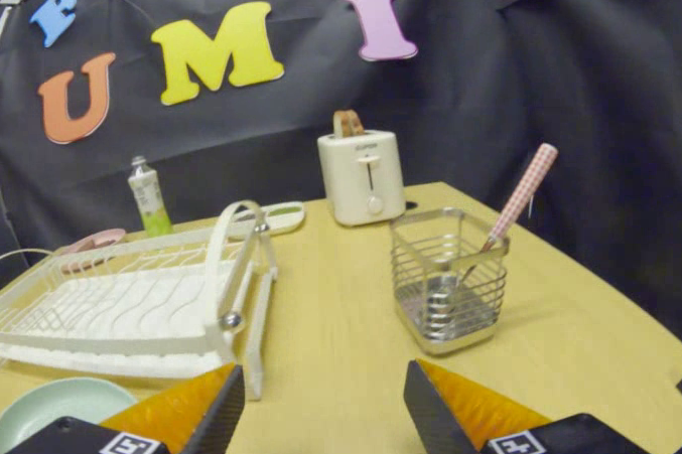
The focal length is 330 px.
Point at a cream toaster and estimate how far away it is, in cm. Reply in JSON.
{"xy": [363, 173], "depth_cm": 50.7}
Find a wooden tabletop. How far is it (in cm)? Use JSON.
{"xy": [328, 357], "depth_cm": 26.7}
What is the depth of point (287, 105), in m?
0.773
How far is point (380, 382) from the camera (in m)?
0.229
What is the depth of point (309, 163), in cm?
83.0
